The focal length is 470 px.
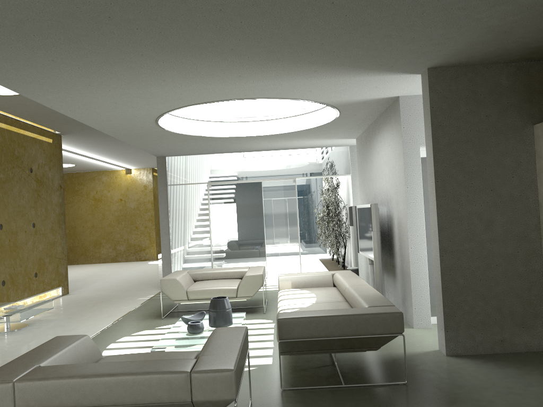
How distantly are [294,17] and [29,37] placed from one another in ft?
5.91

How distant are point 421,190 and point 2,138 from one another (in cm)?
660

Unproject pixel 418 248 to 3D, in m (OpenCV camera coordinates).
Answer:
(1.70, 0.52, 5.44)

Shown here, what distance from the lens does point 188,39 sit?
3387 mm

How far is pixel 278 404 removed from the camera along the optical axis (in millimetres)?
3486

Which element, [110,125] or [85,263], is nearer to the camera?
[110,125]

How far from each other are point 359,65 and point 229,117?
11.5 ft

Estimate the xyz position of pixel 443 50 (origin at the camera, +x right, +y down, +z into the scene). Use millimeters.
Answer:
(1445, -1285, 3950)

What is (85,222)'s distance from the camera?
54.8 ft

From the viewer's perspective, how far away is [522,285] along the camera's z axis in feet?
14.3

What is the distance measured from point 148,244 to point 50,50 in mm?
13733

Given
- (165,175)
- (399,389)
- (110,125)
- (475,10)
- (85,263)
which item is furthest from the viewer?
(85,263)

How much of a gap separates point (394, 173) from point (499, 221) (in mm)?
1704

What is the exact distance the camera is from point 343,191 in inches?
418

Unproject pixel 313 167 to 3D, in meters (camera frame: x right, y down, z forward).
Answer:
(0.84, -0.73, 9.46)

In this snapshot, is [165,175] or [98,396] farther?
[165,175]

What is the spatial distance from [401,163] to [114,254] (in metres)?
13.4

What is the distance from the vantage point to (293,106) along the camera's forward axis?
6937 mm

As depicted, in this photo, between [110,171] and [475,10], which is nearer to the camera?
[475,10]

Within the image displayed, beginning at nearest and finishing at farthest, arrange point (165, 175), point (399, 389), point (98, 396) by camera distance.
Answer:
point (98, 396) < point (399, 389) < point (165, 175)

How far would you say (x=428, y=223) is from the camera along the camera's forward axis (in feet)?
18.4

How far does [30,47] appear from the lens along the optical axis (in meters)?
3.38

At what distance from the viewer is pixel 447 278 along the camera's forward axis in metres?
4.39
